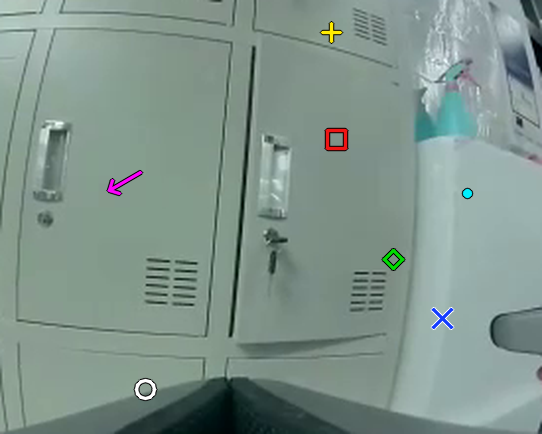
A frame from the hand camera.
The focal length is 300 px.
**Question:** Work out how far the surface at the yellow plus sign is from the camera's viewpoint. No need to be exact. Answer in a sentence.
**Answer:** I'd say 469 millimeters.

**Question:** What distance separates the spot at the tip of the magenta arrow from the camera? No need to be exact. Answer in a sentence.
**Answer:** That's 353 millimeters.

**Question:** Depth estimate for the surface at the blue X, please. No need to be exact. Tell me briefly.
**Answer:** Estimated at 447 millimeters.

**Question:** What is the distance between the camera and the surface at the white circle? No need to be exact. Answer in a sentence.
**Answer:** The camera is 355 millimeters from the surface at the white circle.

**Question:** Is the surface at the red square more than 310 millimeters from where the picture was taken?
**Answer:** Yes.

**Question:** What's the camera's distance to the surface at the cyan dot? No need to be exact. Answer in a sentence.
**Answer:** I'd estimate 465 millimeters.

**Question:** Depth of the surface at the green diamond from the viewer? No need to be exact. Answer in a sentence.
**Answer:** That's 474 millimeters.

